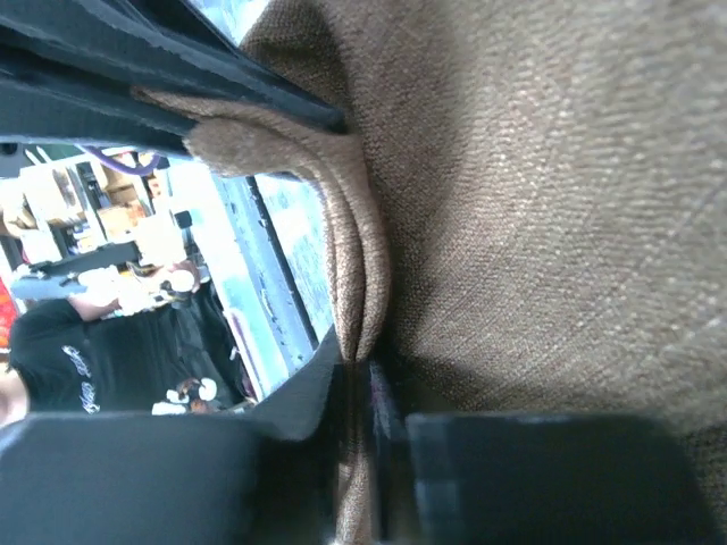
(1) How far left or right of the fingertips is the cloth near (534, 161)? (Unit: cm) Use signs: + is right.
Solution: 3.1
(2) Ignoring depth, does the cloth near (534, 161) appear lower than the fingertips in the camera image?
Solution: no
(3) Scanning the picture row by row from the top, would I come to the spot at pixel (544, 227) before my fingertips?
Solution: yes
